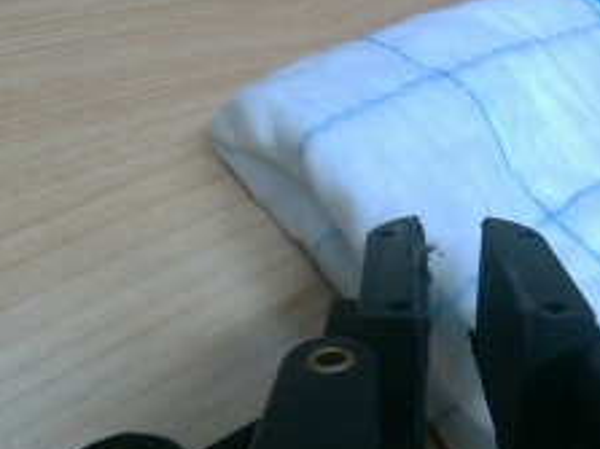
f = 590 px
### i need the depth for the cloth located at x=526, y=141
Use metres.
Around 0.143 meters

